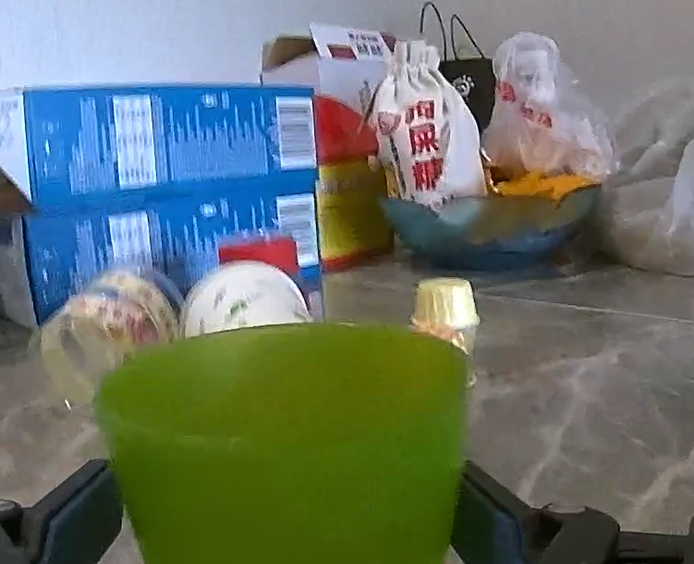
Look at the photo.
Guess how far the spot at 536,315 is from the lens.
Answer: 50.3 centimetres
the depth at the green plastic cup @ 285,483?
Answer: 10.4 centimetres
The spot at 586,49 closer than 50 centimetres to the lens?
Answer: no
